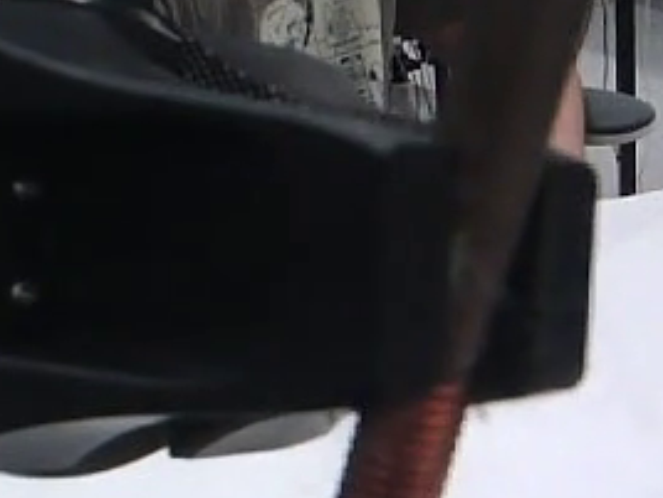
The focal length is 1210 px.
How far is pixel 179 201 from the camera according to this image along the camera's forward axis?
120 mm

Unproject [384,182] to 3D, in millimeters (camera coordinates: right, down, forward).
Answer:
(4, -5, 99)

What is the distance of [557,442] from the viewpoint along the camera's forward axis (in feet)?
1.632

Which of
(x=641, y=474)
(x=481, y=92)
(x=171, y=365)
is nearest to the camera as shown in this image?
(x=481, y=92)

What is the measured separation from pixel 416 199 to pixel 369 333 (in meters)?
0.012

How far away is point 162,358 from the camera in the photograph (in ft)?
0.400

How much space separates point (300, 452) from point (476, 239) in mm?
426

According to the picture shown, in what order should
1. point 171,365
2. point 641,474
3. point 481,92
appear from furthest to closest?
point 641,474 > point 171,365 > point 481,92

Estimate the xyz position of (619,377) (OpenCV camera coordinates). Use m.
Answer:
(0.130, 0.058, 0.542)

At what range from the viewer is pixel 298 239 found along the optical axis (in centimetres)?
10.7

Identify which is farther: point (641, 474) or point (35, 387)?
point (641, 474)

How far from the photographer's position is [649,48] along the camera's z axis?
3.644m

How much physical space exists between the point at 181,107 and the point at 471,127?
0.033 meters

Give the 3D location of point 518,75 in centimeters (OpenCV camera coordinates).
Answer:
(1.5, -1.4, 9.6)

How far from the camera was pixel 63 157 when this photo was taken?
0.434 feet

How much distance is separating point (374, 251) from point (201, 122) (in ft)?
0.088

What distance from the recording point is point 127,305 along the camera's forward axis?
12.7 centimetres

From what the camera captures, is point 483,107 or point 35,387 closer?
point 483,107

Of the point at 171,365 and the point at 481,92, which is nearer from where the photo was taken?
the point at 481,92

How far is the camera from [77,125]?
4.97 inches

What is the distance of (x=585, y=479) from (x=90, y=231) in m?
0.372

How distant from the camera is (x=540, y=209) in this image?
10.7cm
